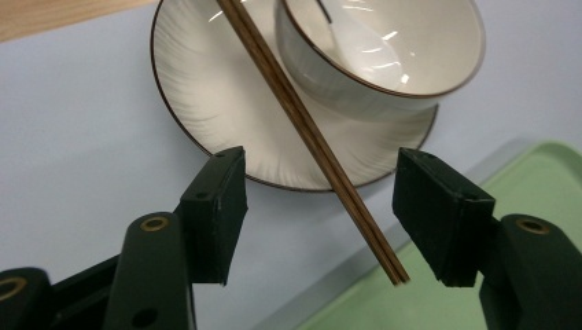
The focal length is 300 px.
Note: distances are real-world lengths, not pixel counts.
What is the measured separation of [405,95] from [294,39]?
56 mm

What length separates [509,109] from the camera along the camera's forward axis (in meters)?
0.24

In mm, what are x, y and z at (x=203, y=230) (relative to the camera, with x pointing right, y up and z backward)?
(-21, -16, -73)

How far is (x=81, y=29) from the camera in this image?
0.19 meters

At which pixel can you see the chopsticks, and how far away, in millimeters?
[302,124], 158 millimeters

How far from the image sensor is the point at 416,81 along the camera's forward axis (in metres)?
0.18

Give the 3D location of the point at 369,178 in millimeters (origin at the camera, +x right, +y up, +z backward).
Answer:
(44, -7, -166)

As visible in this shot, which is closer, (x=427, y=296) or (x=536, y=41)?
(x=427, y=296)

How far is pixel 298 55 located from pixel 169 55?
81 millimetres

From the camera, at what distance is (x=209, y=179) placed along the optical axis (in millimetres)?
81

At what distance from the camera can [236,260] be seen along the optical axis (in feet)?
0.55

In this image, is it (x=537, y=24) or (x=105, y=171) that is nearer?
(x=105, y=171)

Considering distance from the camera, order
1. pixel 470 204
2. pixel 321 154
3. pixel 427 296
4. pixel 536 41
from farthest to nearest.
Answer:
pixel 536 41
pixel 427 296
pixel 321 154
pixel 470 204

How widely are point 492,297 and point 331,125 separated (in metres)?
0.14

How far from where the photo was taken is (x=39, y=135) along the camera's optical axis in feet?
0.55

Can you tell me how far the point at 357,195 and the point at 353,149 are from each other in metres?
0.05

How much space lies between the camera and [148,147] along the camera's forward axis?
0.18 meters

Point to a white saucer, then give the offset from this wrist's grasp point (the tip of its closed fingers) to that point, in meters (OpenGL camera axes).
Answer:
(207, 90), offset (-0.062, 0.049, -0.073)

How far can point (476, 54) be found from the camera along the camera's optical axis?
0.503 ft
